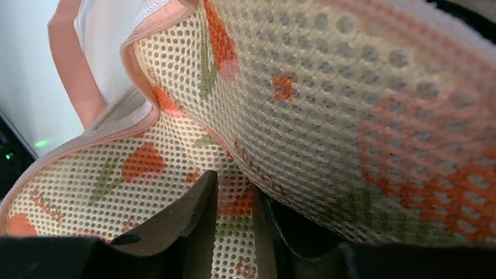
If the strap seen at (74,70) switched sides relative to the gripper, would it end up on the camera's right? yes
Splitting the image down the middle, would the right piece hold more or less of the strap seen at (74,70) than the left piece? less
